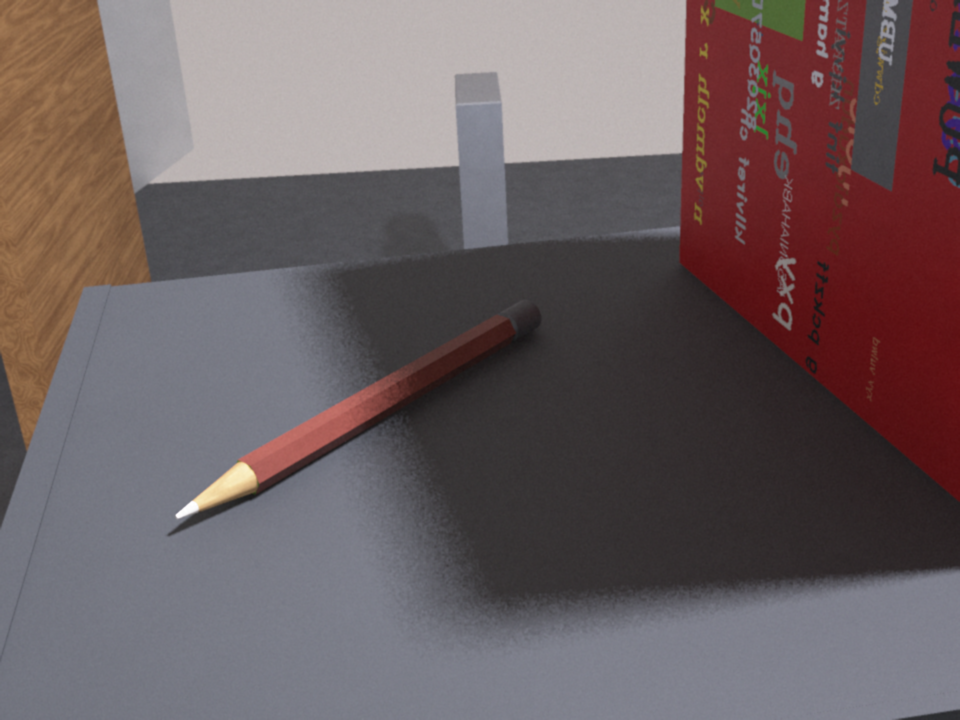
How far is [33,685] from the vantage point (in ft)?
0.716

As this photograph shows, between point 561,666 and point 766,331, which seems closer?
point 561,666

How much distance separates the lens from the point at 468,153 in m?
2.958

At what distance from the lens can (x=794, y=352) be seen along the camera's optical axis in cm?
31.0

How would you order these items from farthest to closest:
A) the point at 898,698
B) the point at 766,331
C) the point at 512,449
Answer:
the point at 766,331
the point at 512,449
the point at 898,698

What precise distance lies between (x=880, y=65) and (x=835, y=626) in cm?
11.6

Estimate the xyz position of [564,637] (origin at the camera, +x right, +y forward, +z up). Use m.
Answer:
(0.016, 0.222, -0.051)

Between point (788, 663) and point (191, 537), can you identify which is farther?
point (191, 537)

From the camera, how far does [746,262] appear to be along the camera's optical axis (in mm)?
328

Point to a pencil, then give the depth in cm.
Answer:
[366,408], 28.9 cm

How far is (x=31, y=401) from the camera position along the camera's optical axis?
7.145 feet

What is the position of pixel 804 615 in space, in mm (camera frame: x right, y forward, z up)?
(60, 224, -47)

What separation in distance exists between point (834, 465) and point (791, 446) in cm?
1.1

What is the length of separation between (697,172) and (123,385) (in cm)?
17.0

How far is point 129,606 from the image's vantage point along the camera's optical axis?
0.237 metres

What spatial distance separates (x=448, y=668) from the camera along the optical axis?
21.7 cm

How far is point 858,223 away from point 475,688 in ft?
0.447

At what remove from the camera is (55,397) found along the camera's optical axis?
0.315m
